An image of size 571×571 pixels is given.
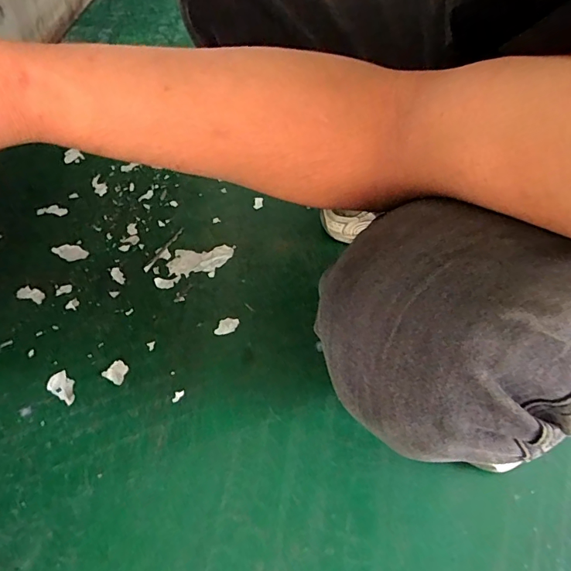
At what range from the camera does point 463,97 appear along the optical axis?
230 mm

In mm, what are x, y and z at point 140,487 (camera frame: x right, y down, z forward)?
(-177, 246, 533)

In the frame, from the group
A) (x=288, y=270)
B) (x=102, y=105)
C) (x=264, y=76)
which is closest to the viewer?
(x=102, y=105)

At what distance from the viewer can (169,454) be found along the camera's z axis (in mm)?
553

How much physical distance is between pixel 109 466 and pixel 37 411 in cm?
12.9

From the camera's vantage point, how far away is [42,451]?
0.56 metres

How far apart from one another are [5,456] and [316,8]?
2.044 ft

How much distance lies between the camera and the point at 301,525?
518 mm

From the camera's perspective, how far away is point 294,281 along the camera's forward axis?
2.222ft

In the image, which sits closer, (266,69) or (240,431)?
(266,69)

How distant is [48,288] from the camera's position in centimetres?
67.3

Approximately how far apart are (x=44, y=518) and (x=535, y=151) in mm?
610

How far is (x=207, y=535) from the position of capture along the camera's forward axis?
0.51m

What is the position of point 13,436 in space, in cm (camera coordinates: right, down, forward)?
(-35.1, 19.5, 56.4)

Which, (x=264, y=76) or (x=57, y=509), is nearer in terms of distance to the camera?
(x=264, y=76)

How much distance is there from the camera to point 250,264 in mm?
698

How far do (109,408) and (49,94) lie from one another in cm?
46.5

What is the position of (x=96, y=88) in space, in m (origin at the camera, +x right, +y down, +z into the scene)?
(-0.098, -0.102, 0.227)

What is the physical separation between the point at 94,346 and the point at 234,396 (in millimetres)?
216

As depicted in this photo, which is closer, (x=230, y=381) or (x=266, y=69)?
(x=266, y=69)

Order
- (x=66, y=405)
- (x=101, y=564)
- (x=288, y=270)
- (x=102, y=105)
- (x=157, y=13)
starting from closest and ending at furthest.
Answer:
1. (x=102, y=105)
2. (x=101, y=564)
3. (x=66, y=405)
4. (x=288, y=270)
5. (x=157, y=13)

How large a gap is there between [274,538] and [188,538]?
100 mm

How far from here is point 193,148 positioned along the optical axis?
0.836ft
